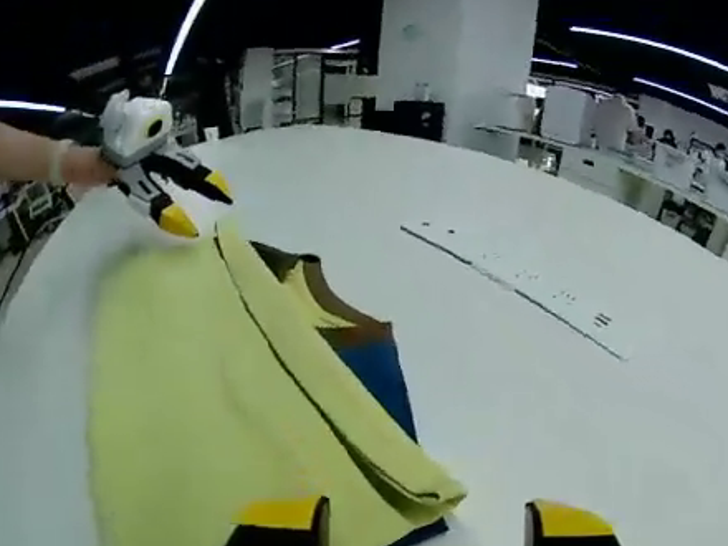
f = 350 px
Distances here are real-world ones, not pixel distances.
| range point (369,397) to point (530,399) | 9.9 centimetres |
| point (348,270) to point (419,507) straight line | 22.7 centimetres |
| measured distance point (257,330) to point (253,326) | 0.6 centimetres |
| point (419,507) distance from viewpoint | 12.2 centimetres |
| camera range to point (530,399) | 18.4 centimetres |
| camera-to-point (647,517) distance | 10.1 centimetres |
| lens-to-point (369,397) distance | 17.6 centimetres |
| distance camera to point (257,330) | 24.0 centimetres |
